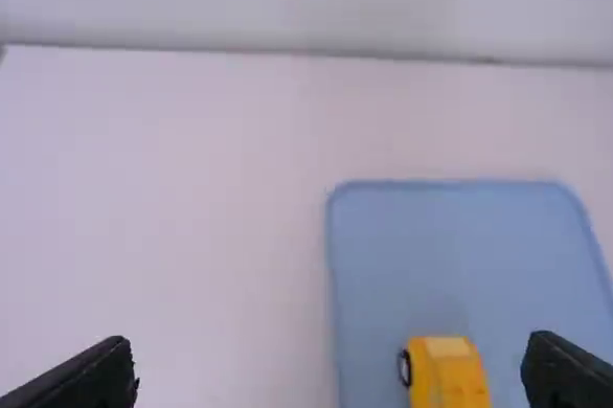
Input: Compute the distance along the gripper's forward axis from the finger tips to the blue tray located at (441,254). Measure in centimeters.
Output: Close to 26.0 centimeters.
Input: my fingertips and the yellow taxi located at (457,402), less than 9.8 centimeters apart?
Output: No.
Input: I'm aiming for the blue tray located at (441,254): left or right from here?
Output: I'd say right.
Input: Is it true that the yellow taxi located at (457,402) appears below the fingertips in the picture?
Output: Yes.
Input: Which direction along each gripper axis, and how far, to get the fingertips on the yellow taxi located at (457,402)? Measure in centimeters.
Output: It's 8.3 centimeters to the right, 15.8 centimeters down and 11.3 centimeters forward.
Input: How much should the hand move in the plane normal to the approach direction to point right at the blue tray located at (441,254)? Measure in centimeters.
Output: The sideways and vertical offset from the gripper's axis to the blue tray located at (441,254) is 10.6 centimeters to the right and 13.8 centimeters down.
